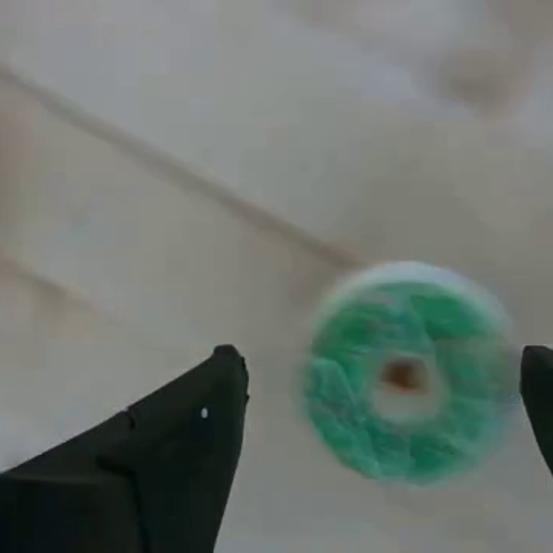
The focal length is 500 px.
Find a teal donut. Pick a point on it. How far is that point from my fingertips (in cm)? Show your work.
Where the fingertips would meet: pixel (386, 364), depth ~ 10.9 cm
Teal donut: pixel (417, 320), depth ~ 10.5 cm
Forward = object depth - fingertip depth = 10.5 - 10.9 = -0.4 cm
Right of the fingertips ~ 0.6 cm
Down from the fingertips ~ -1.0 cm
Total distance = sqrt(forward**2 + right**2 + down**2) = sqrt((-0.4)**2 + 0.6**2 + (-1.0)**2) = 1.2 cm
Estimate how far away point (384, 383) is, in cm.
11.0
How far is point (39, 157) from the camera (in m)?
0.123
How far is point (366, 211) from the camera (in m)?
0.119
